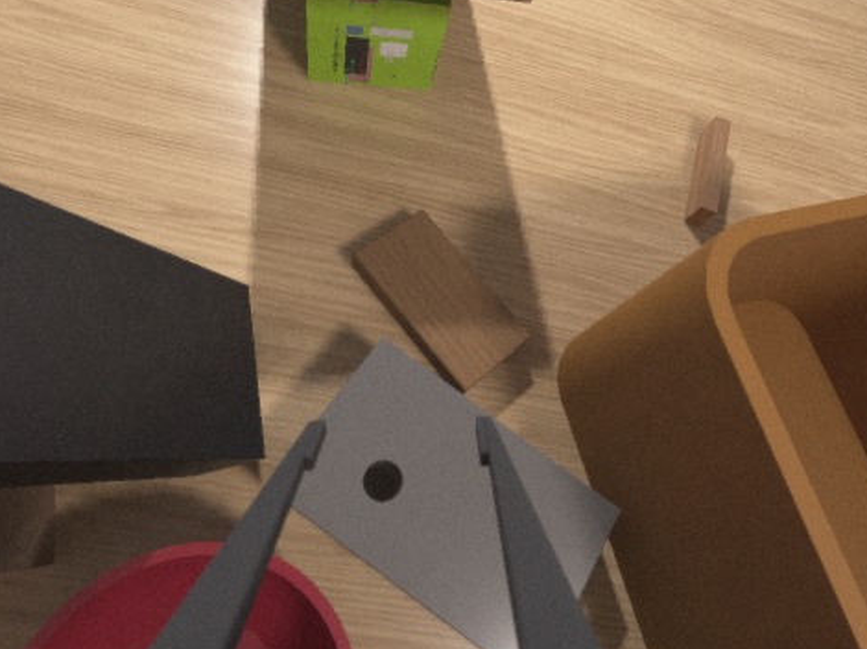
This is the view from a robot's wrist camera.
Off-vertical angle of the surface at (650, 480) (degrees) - 0 degrees
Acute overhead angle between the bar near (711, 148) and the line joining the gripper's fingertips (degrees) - 70 degrees
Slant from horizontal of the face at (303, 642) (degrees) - 48 degrees
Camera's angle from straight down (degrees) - 21 degrees
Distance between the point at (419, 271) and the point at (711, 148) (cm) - 19 centimetres
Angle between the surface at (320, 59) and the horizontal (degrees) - 90 degrees
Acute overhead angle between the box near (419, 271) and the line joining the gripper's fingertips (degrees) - 51 degrees
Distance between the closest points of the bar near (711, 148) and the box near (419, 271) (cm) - 13 centimetres
